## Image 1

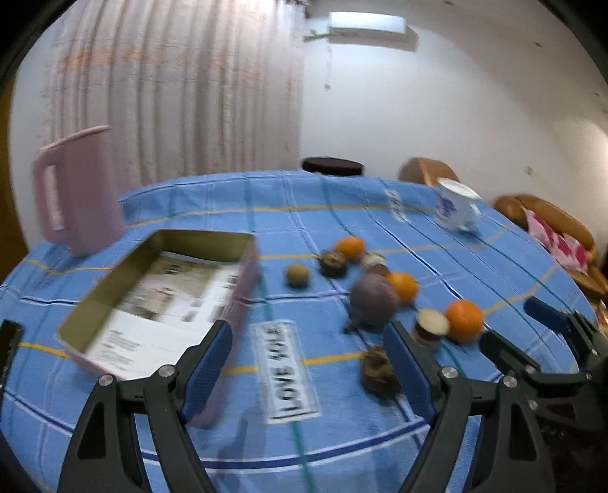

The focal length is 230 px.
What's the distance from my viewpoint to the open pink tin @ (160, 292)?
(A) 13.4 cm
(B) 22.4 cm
(B)
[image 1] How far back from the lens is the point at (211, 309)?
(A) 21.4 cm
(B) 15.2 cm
(A)
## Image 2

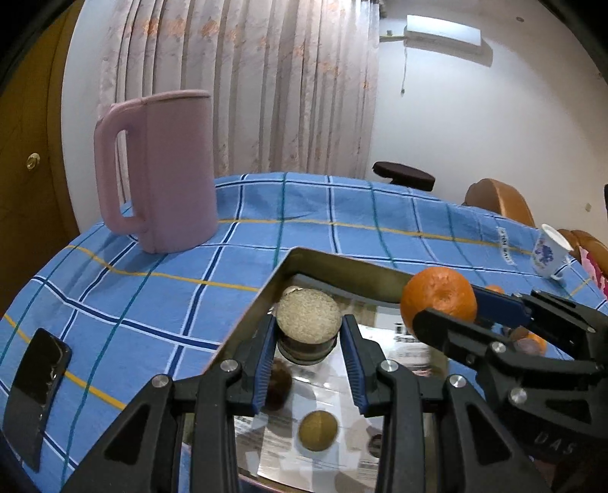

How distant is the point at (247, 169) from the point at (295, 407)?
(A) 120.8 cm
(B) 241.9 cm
(A)
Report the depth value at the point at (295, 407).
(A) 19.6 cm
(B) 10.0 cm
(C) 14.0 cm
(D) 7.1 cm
(C)
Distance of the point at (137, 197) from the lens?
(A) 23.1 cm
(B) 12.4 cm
(A)
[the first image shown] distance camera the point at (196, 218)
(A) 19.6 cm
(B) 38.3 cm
(B)
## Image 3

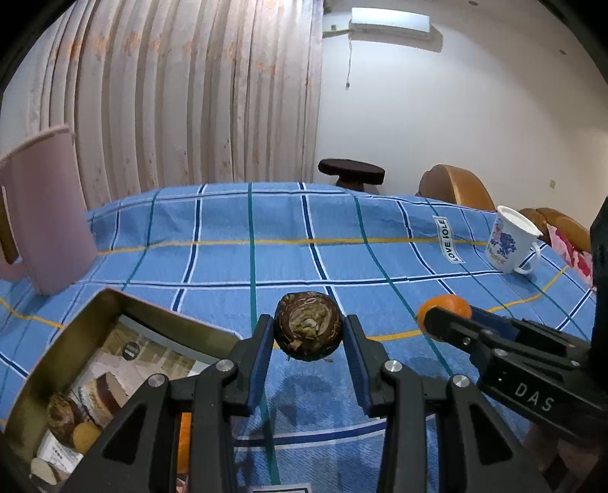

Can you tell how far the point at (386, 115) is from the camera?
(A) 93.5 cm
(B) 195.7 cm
(B)
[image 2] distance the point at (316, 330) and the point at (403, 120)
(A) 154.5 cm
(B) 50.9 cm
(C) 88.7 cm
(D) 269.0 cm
(D)
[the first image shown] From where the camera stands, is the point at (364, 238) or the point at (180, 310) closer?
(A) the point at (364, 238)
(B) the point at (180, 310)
(B)
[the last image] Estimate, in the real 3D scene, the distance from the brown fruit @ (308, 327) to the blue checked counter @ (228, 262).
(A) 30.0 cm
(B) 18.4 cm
(B)
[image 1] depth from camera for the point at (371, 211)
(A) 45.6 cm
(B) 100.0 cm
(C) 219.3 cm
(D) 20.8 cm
(A)
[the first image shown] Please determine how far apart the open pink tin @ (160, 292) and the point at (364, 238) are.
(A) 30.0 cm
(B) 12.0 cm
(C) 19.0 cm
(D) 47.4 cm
(A)
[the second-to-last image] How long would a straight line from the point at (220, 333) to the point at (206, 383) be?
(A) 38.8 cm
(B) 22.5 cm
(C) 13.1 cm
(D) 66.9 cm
(C)
